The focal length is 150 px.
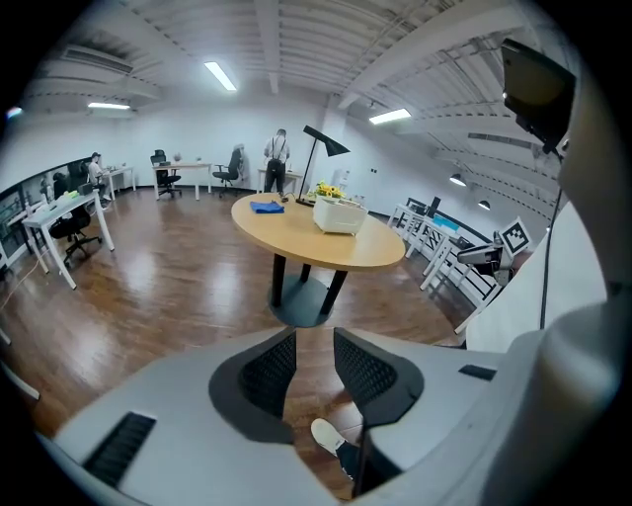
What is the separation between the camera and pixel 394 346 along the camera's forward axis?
2.68 inches

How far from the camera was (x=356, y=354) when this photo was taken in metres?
0.077

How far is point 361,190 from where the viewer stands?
4.201 metres

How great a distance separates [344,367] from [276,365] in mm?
49

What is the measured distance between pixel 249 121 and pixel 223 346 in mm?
4503

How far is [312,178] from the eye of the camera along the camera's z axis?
3.839m

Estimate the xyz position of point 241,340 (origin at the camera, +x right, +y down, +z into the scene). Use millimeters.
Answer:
(-47, 56, 78)

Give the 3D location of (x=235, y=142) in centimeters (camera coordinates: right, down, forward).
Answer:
(-199.9, -261.8, 292.0)

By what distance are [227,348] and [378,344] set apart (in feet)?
0.277

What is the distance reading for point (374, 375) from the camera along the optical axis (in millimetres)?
62

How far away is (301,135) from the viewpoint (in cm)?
329.9

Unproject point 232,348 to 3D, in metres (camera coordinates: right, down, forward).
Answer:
(-0.046, 0.054, 0.067)

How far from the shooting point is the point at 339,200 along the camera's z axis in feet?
2.356

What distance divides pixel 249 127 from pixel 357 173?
314.3cm

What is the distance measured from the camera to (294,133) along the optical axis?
3230mm

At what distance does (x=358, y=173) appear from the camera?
397.4 cm
